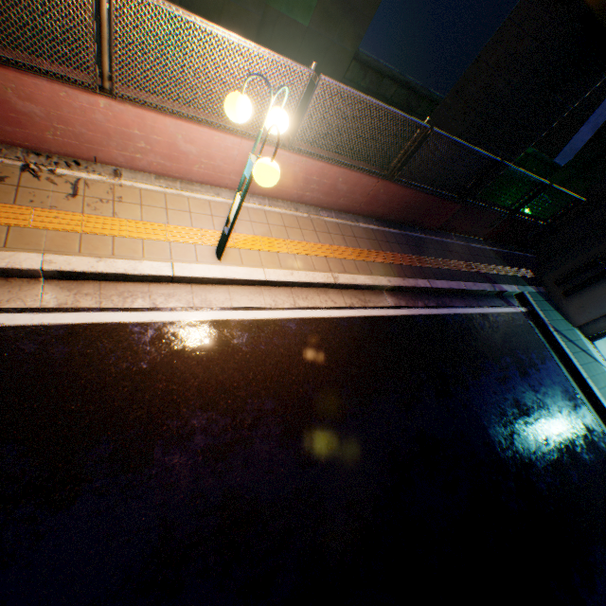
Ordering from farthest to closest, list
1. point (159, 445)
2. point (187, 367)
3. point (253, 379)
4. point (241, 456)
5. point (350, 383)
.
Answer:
point (350, 383)
point (253, 379)
point (187, 367)
point (241, 456)
point (159, 445)

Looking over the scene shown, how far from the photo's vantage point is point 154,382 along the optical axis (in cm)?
350

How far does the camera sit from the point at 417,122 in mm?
5312

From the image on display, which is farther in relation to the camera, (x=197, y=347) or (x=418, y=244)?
(x=418, y=244)

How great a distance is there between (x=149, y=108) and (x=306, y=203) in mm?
3174

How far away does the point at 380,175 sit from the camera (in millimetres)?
6219

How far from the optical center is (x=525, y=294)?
30.2 ft

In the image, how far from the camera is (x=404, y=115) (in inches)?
202

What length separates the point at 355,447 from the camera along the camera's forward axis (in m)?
4.20

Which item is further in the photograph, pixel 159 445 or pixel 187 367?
pixel 187 367

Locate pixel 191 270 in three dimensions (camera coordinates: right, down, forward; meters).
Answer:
(-1.57, -0.46, 4.29)

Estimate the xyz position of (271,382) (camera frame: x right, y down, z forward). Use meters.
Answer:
(-0.44, 1.08, 4.16)

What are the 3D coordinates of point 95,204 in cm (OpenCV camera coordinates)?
(-285, -136, 416)

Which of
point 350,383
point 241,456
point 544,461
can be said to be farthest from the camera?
point 544,461

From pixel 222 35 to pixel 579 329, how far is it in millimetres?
12100

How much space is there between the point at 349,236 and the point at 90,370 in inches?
203

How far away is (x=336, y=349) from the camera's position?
4984 millimetres

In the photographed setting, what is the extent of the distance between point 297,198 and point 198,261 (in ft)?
8.90

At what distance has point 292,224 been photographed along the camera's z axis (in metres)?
5.88

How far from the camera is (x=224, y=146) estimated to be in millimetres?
4801

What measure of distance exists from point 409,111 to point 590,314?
17.1m

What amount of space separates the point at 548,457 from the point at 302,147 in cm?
764

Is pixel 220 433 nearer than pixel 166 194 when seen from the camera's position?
Yes
